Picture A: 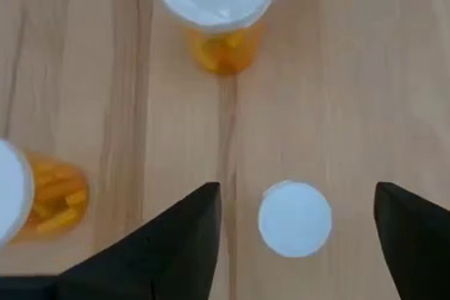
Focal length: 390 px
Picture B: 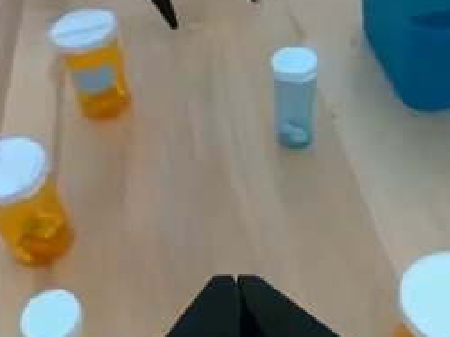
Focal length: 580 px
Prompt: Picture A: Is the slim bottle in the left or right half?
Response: right

